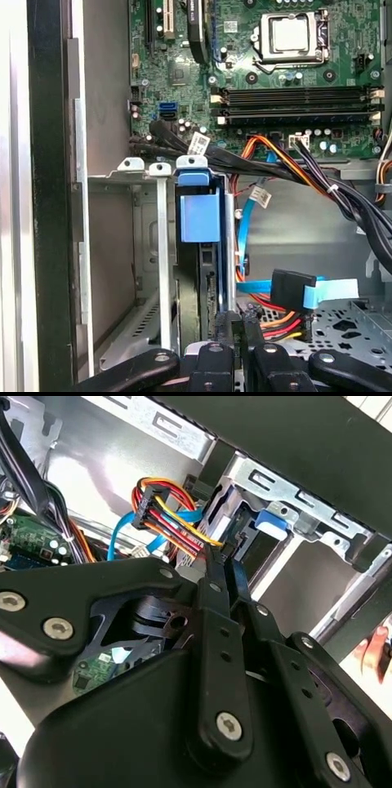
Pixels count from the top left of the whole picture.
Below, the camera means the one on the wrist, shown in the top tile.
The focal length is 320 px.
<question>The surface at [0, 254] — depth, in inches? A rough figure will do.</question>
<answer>14</answer>
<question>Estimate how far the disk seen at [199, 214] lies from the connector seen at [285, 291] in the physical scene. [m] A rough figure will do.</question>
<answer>0.07</answer>
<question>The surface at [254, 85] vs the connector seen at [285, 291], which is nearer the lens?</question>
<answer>connector seen at [285, 291]</answer>
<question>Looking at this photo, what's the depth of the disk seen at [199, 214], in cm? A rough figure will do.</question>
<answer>18</answer>
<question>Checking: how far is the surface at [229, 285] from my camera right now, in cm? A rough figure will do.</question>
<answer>19</answer>
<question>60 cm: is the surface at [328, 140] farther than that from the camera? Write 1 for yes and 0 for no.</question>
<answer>0</answer>
